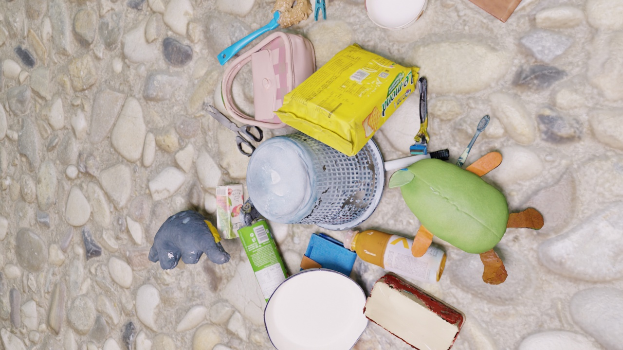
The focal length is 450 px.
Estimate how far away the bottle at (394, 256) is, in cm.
83.9
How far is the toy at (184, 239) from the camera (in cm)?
106.1
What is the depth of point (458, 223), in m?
0.71
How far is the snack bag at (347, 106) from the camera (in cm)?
78.6
